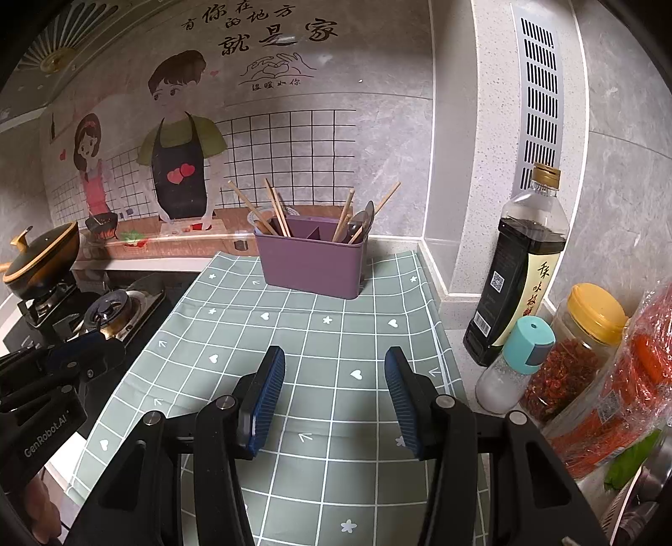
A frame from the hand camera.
For the spoon located at (366, 219) and the chopsticks located at (277, 210), which is farther from the camera?
Options: the chopsticks | the spoon
=> the chopsticks
Estimate depth: the purple holder located at (313, 263).
Options: 0.810 m | 0.416 m | 0.214 m
=> 0.416 m
Is the point at (241, 297) less than 1 m from the camera?
Options: No | Yes
=> Yes
Tell me which of the point at (552, 345) and the point at (237, 255) is more distant from the lens.
Options: the point at (552, 345) | the point at (237, 255)
=> the point at (237, 255)
How do the point at (382, 253) and the point at (372, 434) compare, which is closer to the camera?
Options: the point at (382, 253) | the point at (372, 434)
=> the point at (372, 434)
Who is nearer to the camera, the point at (425, 195) or the point at (544, 396)?
Options: the point at (425, 195) | the point at (544, 396)
=> the point at (544, 396)
